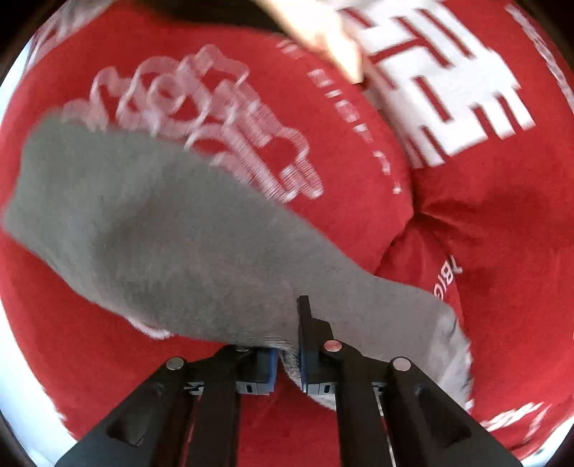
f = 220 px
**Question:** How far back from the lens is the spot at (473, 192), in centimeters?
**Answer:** 23.6cm

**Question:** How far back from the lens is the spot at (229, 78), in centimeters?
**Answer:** 13.0cm

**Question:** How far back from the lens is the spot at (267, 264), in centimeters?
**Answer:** 12.1cm

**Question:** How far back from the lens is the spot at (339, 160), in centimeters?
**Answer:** 18.5cm

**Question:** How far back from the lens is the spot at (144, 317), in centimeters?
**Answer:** 8.0cm

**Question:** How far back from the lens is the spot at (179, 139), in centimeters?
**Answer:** 10.7cm

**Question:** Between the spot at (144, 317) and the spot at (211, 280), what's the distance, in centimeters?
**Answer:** 3.7cm

